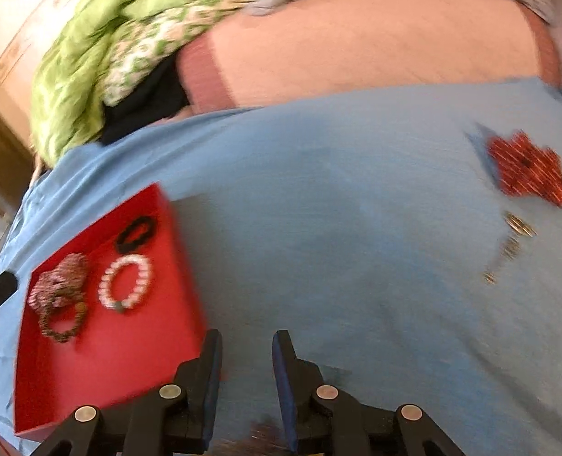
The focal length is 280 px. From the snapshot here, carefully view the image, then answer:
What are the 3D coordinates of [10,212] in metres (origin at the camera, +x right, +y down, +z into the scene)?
(-1.051, -0.113, 0.719)

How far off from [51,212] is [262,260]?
1.582ft

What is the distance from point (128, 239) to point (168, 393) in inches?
11.11

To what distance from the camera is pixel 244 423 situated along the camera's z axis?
146mm

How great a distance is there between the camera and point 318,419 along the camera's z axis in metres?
0.07

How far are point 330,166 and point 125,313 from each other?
253mm

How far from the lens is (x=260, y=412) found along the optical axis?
14.9 cm

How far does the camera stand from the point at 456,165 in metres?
0.24

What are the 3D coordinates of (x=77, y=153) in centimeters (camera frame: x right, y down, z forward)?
(-45.9, -19.3, 51.0)

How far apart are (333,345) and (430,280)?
84mm

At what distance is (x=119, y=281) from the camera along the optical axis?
259 millimetres

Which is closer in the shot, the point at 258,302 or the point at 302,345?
the point at 302,345

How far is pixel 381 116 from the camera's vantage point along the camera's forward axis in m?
0.33

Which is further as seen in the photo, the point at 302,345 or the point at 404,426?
the point at 302,345

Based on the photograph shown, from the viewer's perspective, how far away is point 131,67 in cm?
44.2

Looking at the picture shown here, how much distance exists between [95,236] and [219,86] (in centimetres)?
34.1

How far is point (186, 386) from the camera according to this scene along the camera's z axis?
0.07 meters

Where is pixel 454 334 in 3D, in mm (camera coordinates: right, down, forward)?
(115, 64, 147)

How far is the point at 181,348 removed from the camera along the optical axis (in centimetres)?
19.2

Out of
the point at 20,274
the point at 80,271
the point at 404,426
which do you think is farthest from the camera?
the point at 20,274

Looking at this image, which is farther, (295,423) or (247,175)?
(247,175)

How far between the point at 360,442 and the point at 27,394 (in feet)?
1.10

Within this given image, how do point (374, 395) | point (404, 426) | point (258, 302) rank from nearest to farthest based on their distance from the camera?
1. point (404, 426)
2. point (374, 395)
3. point (258, 302)
